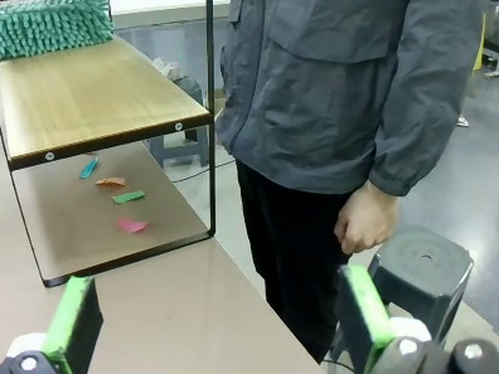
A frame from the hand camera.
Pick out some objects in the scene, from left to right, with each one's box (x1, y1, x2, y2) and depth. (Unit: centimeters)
- pink paper scrap: [117, 218, 149, 233], 55.6 cm
- gray plastic stool: [147, 77, 209, 167], 245.1 cm
- gray plastic stool: [331, 227, 474, 360], 105.2 cm

